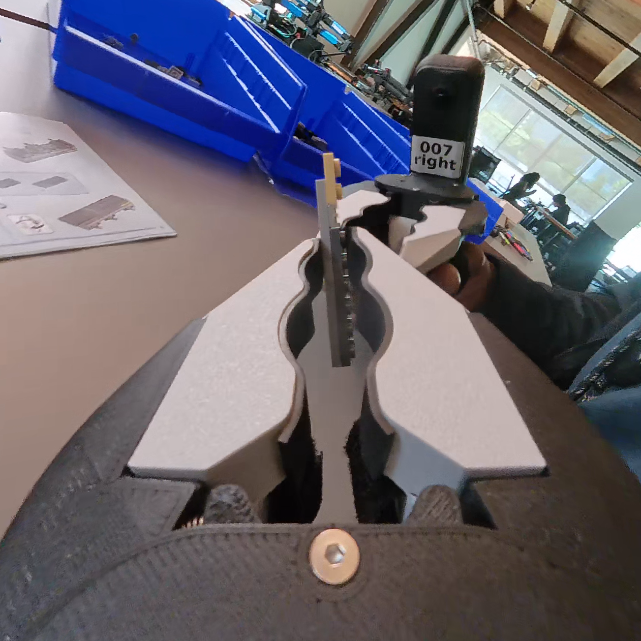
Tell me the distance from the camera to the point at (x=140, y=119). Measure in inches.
14.5 inches.
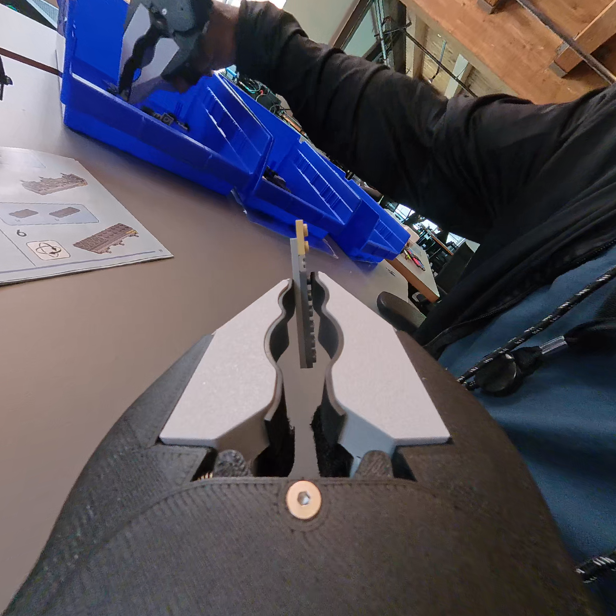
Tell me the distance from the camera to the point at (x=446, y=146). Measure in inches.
14.2 inches.
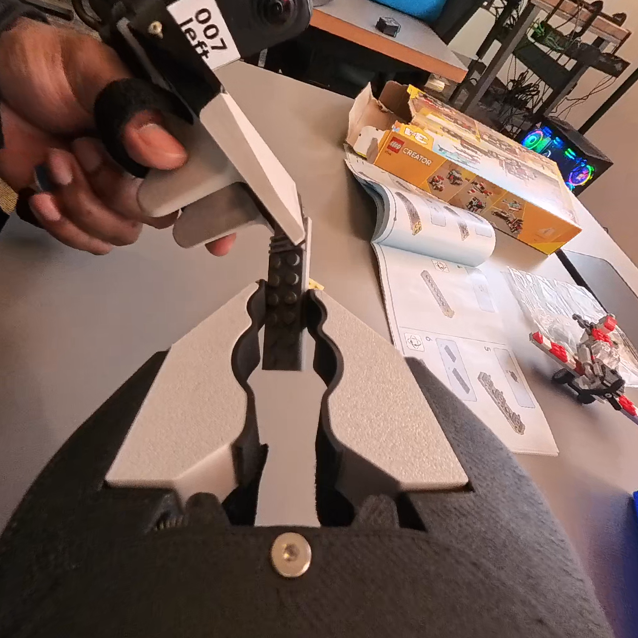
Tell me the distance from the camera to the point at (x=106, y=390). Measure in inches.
7.0 inches.
